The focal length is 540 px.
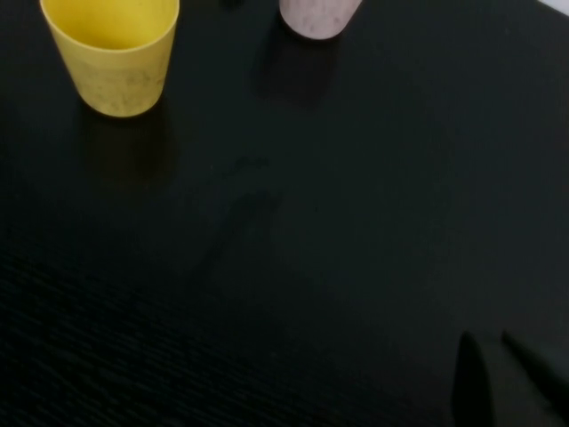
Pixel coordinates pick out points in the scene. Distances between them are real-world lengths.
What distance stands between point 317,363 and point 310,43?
0.265 meters

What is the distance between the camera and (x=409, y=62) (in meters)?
0.471

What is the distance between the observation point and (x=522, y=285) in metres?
0.409

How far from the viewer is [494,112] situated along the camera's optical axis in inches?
18.53

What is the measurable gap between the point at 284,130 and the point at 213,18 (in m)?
0.115

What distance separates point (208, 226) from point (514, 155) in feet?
0.880

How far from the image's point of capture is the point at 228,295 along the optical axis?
0.355 meters

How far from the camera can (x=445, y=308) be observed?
1.270 ft

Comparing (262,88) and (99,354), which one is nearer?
(99,354)

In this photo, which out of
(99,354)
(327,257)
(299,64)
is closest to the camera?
(99,354)

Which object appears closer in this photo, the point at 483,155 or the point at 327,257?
the point at 327,257

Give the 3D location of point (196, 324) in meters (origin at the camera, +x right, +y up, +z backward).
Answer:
(-0.051, -0.067, -0.344)

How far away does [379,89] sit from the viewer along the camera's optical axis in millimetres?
451

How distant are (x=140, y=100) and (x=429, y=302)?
249 millimetres

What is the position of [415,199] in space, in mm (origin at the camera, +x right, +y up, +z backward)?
(107, 16, -417)

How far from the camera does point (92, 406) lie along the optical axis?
1.024ft

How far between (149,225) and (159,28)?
0.139 metres

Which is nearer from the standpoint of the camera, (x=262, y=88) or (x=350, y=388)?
(x=350, y=388)

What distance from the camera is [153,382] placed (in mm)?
325

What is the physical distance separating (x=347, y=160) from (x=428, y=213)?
7.5cm

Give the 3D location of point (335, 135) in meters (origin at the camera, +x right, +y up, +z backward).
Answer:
(0.046, 0.067, -0.423)

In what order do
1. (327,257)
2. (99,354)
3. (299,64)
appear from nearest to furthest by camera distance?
(99,354) < (327,257) < (299,64)

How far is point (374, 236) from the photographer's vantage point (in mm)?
397
